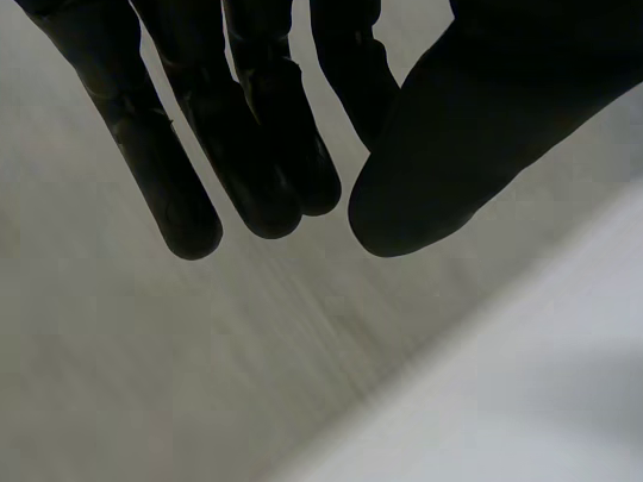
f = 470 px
the spot at pixel 529,243 z distance from camera ... 725 mm
the spot at pixel 166,370 z distance from camera ... 519 mm
the spot at pixel 143,287 z distance from camera ... 529 mm
the spot at pixel 86,265 z distance from camera ... 515 mm
the spot at pixel 612,283 z distance from camera ... 558 mm
